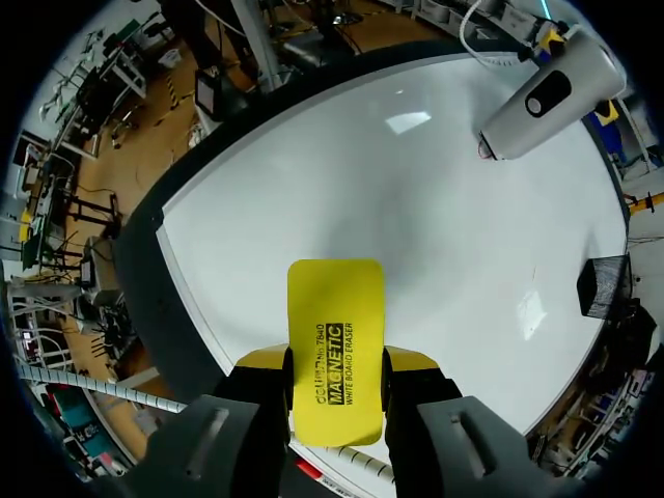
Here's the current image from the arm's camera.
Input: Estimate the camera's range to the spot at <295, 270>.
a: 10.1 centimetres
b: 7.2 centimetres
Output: a
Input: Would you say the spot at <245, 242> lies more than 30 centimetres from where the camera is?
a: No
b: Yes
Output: a
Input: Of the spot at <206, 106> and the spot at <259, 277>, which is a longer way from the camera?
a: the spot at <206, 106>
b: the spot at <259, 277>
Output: a
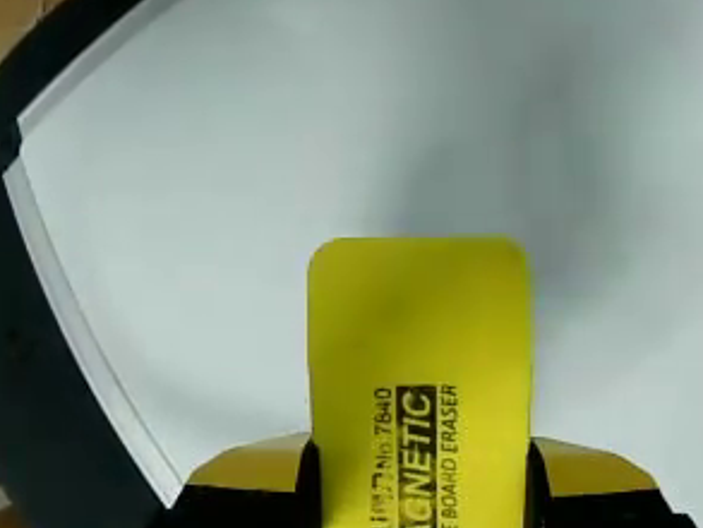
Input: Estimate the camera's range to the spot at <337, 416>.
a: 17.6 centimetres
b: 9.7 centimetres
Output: b
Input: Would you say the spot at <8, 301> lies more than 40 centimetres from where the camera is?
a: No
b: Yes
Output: a
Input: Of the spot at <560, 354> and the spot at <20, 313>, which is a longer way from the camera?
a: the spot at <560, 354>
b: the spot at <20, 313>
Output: b
